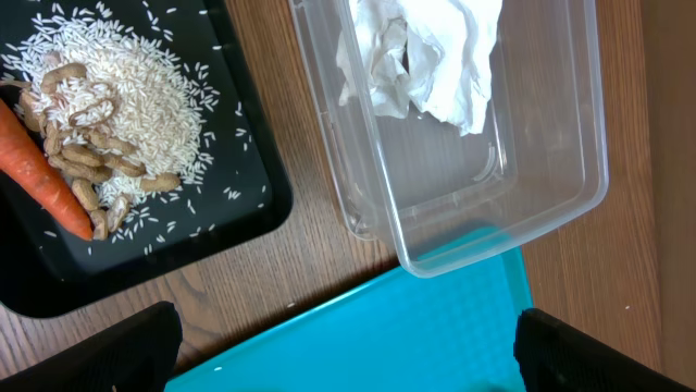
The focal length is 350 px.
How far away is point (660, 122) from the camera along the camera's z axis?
42.1 centimetres

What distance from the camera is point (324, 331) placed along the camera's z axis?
321 millimetres

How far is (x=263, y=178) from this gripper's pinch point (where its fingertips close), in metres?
0.210

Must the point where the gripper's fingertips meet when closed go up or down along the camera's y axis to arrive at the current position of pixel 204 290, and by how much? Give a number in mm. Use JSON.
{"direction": "down", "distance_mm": 41}

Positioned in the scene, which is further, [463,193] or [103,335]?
[463,193]

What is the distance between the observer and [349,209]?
0.318m

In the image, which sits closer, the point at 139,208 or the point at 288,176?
the point at 139,208

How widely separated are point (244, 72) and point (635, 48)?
449 mm

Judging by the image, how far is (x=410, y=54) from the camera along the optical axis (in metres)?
0.250

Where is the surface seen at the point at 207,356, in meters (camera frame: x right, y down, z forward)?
(-0.118, 0.132, 0.292)

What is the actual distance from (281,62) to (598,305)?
0.477 meters

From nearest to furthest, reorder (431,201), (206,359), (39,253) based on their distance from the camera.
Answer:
(39,253)
(206,359)
(431,201)

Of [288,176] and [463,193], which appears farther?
[463,193]

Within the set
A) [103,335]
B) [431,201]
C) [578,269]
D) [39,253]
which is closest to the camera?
[103,335]

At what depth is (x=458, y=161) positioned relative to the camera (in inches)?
13.63

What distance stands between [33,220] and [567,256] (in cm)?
51.1

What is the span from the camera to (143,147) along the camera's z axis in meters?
0.244

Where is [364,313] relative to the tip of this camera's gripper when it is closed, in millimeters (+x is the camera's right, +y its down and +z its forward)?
(16, 75, 237)

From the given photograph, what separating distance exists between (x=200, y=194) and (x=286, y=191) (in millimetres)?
66

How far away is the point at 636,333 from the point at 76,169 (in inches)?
25.99

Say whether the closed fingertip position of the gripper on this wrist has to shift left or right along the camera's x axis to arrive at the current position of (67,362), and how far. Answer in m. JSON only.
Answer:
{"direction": "left", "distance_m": 0.048}

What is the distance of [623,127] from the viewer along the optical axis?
1.387ft

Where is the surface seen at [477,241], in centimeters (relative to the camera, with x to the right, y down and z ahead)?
(9.4, 3.2, 25.8)

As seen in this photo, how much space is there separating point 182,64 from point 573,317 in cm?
50.3

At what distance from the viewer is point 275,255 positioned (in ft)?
0.986

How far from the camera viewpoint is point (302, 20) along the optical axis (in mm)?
281

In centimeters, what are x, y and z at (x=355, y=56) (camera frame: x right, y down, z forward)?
(0.3, -8.0, 20.1)
